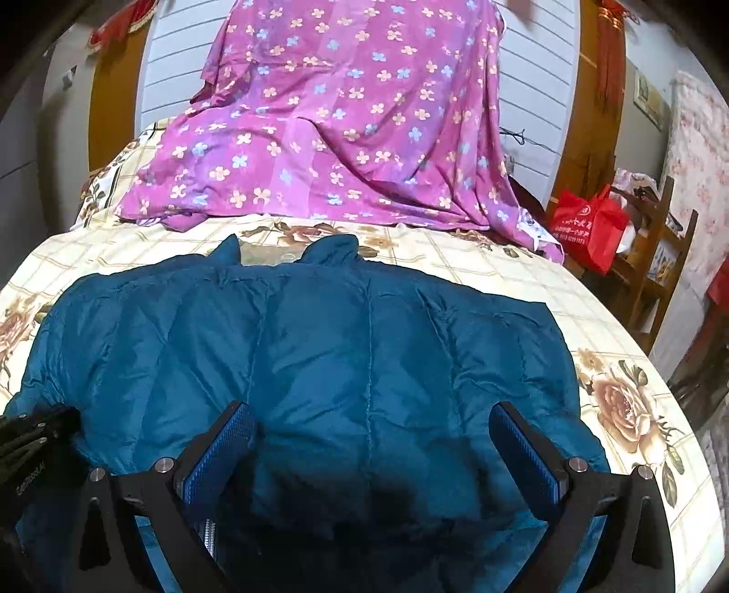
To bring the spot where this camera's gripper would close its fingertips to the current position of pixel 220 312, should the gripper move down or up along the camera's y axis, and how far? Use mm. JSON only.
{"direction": "up", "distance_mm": 44}

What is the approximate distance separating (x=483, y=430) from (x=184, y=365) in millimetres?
173

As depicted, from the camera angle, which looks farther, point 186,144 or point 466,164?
point 466,164

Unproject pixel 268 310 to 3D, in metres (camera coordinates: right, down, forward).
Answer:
(-0.060, -0.009, 0.167)

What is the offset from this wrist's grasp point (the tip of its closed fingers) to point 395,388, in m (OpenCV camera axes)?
(0.015, -0.002, 0.019)

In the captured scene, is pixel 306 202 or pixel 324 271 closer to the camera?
pixel 324 271

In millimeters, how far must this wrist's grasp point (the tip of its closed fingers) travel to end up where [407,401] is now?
27

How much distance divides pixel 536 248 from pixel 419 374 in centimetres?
79.4

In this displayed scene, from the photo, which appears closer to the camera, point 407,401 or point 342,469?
point 342,469

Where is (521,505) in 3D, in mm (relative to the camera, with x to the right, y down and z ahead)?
(83, 97, 111)

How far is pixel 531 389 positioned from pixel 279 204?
0.627 meters

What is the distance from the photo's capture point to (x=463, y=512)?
0.110 m

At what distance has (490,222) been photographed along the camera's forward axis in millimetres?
761

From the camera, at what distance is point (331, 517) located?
10.4 cm

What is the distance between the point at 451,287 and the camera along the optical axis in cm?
23.6

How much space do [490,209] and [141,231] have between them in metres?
0.918

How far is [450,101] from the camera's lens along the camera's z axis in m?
0.635

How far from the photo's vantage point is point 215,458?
0.246ft

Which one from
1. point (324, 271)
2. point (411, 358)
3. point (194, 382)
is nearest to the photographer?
point (194, 382)

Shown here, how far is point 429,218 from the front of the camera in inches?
29.80

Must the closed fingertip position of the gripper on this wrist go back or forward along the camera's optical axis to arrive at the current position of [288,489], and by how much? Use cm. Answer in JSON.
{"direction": "back", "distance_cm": 2.2}

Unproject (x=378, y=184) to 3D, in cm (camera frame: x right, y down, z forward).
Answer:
(3.5, -41.0, 75.3)

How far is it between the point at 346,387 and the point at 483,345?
0.105 meters

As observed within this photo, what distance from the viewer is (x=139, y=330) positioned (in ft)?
0.453

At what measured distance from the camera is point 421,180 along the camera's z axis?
76.0 cm

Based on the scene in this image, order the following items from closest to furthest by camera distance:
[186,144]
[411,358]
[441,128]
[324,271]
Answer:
1. [411,358]
2. [324,271]
3. [186,144]
4. [441,128]

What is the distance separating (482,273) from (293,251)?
321 millimetres
